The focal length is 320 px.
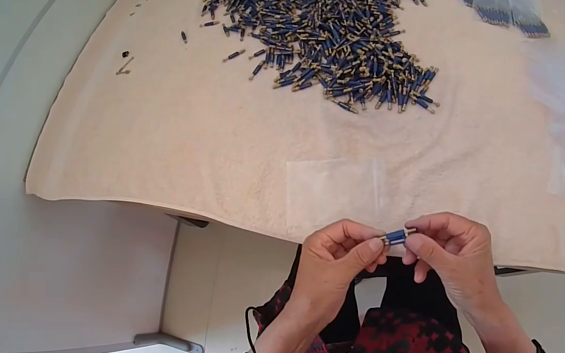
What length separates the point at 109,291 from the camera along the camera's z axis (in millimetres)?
1035

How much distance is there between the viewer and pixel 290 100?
1.464 ft

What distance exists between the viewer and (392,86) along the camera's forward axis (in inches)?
16.10

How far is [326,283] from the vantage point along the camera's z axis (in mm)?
275

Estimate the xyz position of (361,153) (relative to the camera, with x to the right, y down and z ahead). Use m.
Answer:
(0.097, -0.030, 0.390)

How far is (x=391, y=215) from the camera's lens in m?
0.353

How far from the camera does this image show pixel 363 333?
0.457 meters

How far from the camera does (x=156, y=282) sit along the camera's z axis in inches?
45.80

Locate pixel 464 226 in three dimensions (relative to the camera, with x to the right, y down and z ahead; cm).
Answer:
(17.2, 4.5, 26.4)

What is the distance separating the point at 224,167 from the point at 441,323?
0.438 meters

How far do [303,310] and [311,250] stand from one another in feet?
0.195

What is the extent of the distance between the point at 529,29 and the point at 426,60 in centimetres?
25.5

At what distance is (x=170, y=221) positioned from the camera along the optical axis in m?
1.239

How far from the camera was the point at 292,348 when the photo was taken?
0.295 metres

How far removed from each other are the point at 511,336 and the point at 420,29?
0.470 meters

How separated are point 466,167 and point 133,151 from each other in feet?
1.624

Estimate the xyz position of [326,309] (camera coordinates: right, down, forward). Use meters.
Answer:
(0.039, 0.125, 0.279)

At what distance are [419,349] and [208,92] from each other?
1.719 ft
